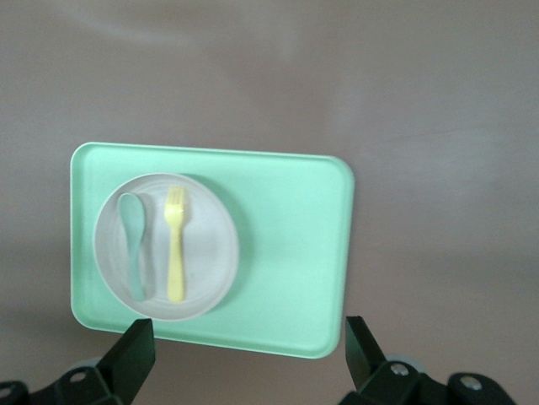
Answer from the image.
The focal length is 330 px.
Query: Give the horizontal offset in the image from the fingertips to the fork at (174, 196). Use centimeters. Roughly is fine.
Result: 12 cm to the left.
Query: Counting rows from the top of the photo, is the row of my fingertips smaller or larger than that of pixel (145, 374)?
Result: Smaller.
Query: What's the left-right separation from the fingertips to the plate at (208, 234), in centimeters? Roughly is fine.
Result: 7 cm to the left.
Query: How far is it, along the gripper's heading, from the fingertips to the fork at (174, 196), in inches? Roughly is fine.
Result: 11 in.
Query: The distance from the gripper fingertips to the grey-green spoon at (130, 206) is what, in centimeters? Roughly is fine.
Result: 34 cm.
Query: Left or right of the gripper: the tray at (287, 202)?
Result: Right.
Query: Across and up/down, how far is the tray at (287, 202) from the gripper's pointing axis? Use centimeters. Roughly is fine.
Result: 3 cm to the right, 3 cm up.
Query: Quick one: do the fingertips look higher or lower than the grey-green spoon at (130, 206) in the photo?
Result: Lower.
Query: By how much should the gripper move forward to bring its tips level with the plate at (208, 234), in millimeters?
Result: 274 mm.
